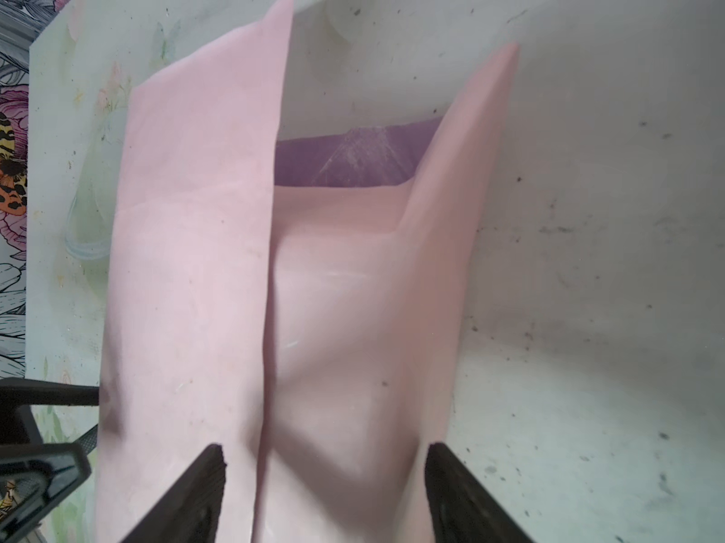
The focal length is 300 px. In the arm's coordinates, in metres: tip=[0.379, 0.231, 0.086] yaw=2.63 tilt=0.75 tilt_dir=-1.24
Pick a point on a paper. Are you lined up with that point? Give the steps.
Paper: pixel (199, 355)
Going straight down, the gripper lands at: (322, 462)
Gap right in the picture ≈ -0.048 m
Gap up in the picture ≈ 0.028 m
Picture right, in the arm's axes = (cos(yaw), sin(yaw)) = (cos(2.63), sin(2.63)) = (-0.872, 0.490)
Picture up, in the arm's axes = (-sin(yaw), cos(yaw)) = (-0.490, -0.872)
Move = gap right × picture right + gap up × picture up = -0.048 × (-0.872, 0.490) + 0.028 × (-0.490, -0.872) = (0.028, -0.048) m
Target = tip + move = (0.379, 0.231) + (0.028, -0.048) = (0.407, 0.183) m
Distance to move = √(0.028² + (-0.048)²) = 0.056 m
Lined up (within 0.02 m)? 0.056 ≥ 0.02, so no
